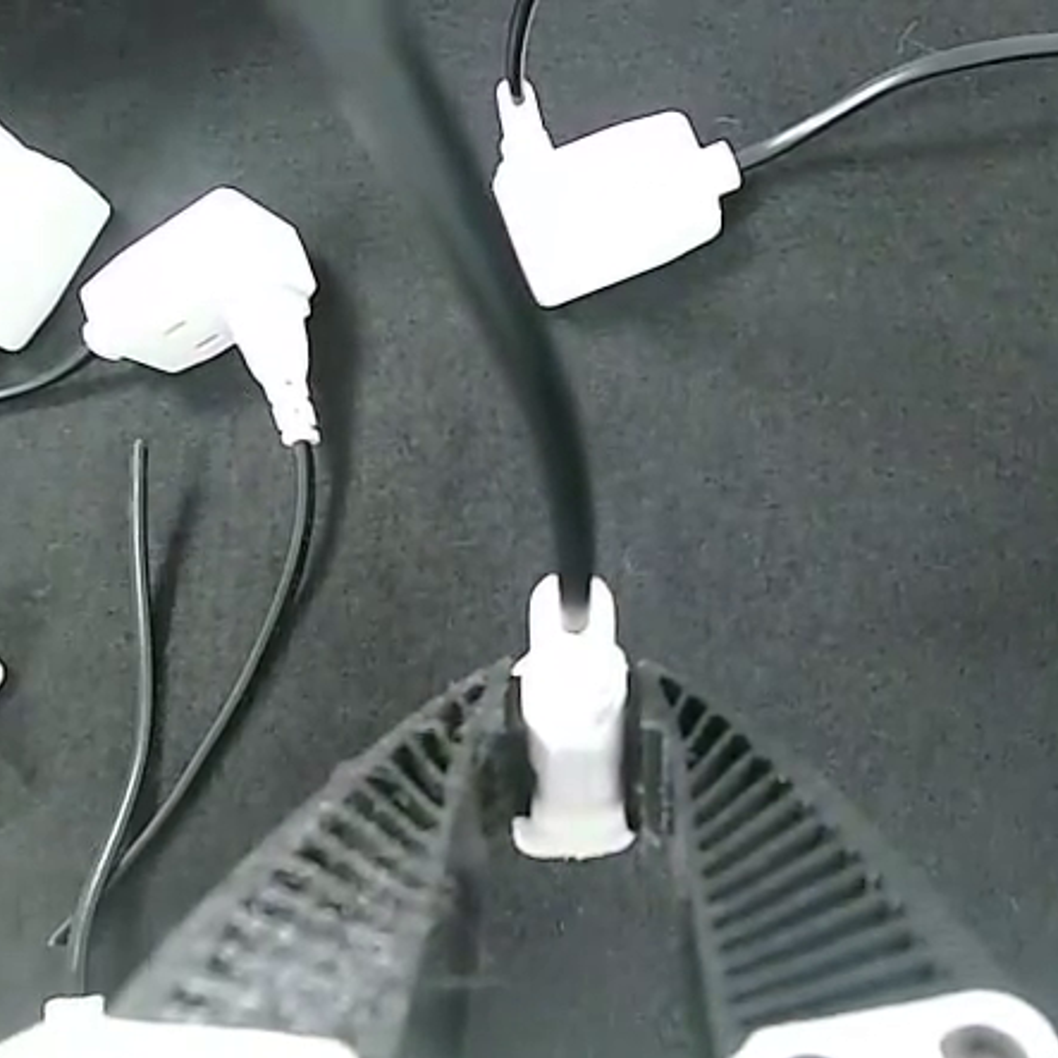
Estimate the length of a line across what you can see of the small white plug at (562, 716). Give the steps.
Actual size ≈ 1.2 cm
Endpoints: (524, 716), (624, 716)
Apparent size = 624 - 524 = 100 px
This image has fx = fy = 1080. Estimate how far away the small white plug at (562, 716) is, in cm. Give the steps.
Depth = focal length · actual size / apparent size = 1080 · 1.2 / 100 = 13.0 cm
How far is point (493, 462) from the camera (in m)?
0.261
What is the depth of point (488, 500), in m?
0.259
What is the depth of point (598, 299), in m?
0.267
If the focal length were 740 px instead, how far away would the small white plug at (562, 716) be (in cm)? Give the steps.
Depth = focal length · actual size / apparent size = 740 · 1.2 / 100 = 8.9 cm
